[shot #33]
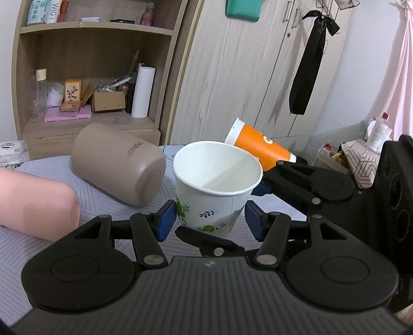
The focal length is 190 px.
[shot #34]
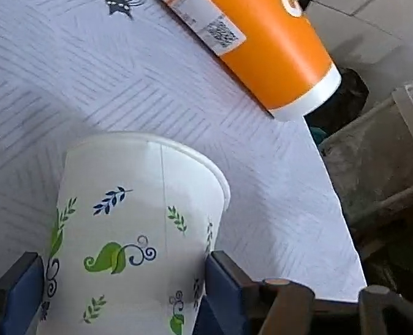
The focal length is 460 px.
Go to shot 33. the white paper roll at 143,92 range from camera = 23.6 inches
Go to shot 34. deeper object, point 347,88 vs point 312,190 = point 347,88
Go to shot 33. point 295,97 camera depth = 28.7 inches
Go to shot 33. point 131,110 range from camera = 25.5 inches
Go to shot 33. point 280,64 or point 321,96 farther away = point 321,96
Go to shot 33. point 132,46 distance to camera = 25.8 inches
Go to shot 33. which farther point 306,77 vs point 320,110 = point 320,110
